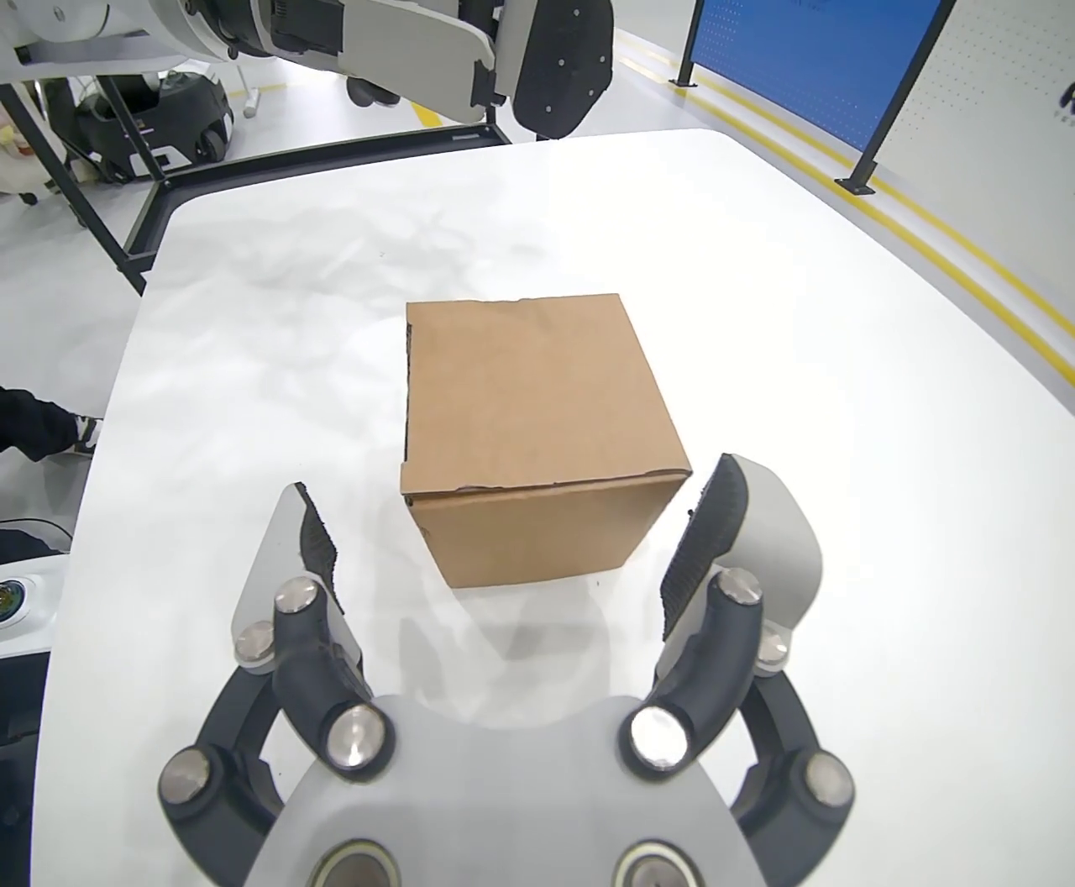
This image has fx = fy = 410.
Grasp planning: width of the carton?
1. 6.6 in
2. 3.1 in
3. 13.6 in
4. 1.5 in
2
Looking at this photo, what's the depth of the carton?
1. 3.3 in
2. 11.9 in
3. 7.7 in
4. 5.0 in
4
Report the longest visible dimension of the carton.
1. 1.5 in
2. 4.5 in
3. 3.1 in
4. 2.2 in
2
